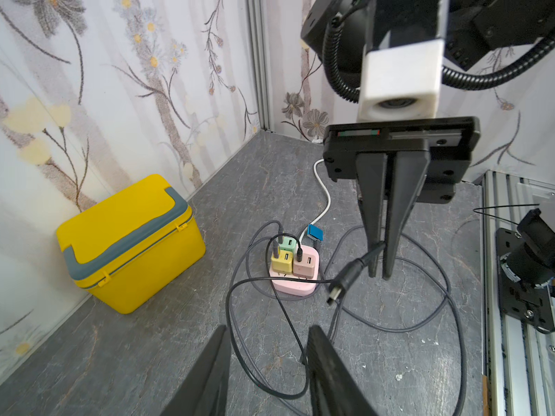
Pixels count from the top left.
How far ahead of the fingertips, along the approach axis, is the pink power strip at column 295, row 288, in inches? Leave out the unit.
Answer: 10.8
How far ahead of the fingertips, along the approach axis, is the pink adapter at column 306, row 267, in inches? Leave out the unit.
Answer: 10.9
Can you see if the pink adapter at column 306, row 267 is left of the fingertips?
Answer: no
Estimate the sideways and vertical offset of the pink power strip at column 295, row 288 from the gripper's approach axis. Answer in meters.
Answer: right: 0.059; down: 0.251
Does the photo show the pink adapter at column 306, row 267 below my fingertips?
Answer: no
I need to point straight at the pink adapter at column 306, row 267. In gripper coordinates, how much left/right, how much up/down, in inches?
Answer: right: 3.1; down: 8.1
